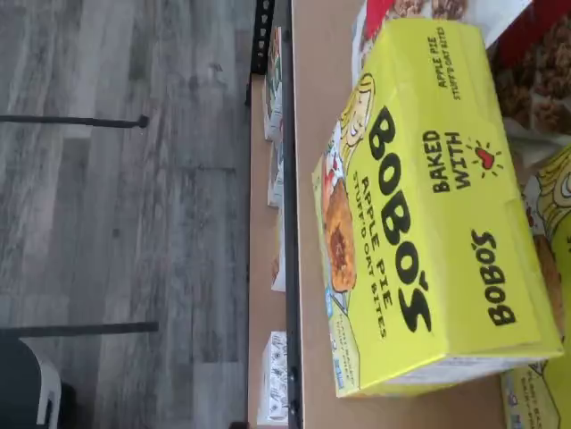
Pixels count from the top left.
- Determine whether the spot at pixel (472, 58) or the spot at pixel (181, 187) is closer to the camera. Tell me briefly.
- The spot at pixel (472, 58) is the nearer one.
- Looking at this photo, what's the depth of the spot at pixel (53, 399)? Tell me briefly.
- That's 712 millimetres.
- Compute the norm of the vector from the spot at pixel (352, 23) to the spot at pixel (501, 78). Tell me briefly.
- Looks like 126 millimetres.
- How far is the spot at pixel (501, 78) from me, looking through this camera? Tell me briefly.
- Approximately 396 millimetres.
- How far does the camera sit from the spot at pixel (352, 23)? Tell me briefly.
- Maybe 440 millimetres.
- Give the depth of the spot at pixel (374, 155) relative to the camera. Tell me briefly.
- Around 257 millimetres.
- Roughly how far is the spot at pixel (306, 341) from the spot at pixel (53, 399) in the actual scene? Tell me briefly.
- Approximately 518 millimetres.
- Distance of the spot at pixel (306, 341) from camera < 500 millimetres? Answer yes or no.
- Yes.
